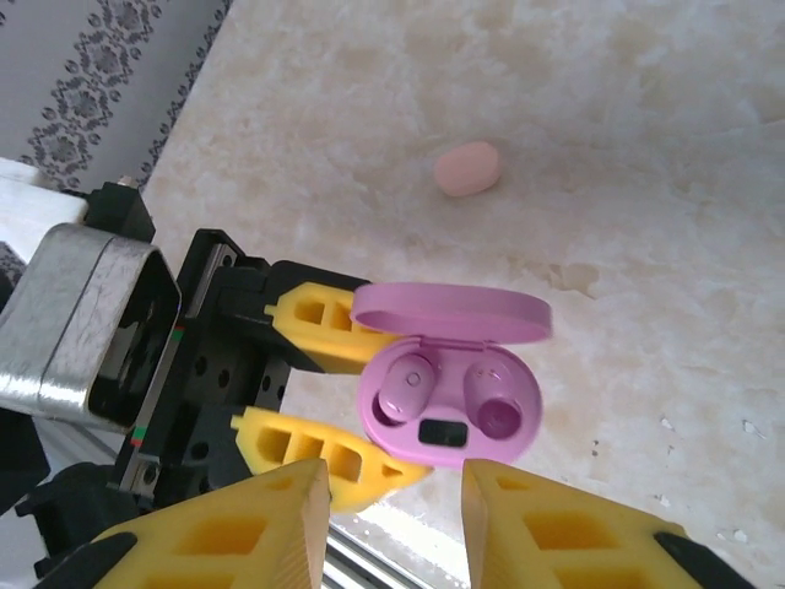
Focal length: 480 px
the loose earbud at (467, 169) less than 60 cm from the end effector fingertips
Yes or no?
Yes.
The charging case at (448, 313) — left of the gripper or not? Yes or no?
No.
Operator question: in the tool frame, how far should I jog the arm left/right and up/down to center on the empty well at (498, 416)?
3.3 cm right; 2.6 cm down.
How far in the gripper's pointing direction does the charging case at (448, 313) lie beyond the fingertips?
Around 4.7 cm.
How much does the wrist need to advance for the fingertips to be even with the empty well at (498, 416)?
Around 5.1 cm.
